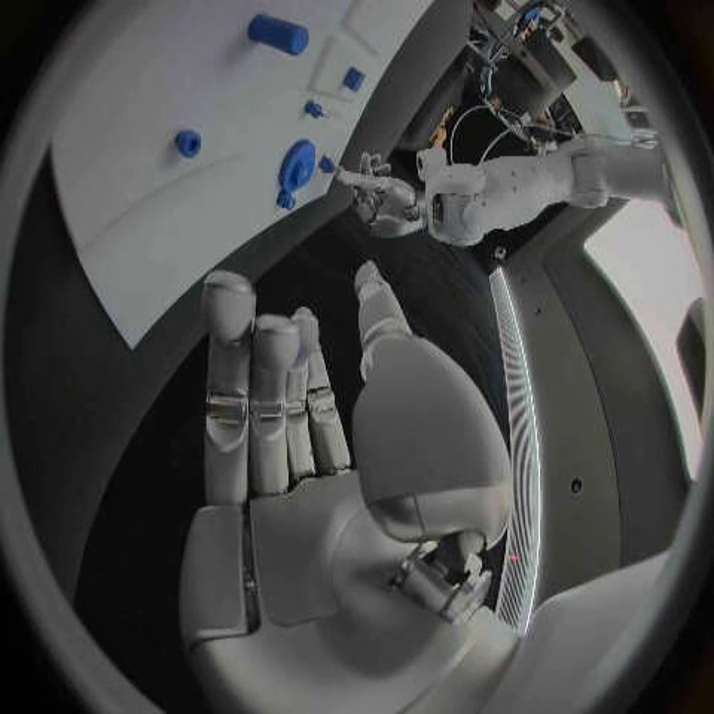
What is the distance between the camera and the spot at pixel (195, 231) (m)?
0.138 meters.
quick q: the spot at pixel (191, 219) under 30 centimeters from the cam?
Yes.
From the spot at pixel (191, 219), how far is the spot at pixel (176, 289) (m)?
0.063 meters.
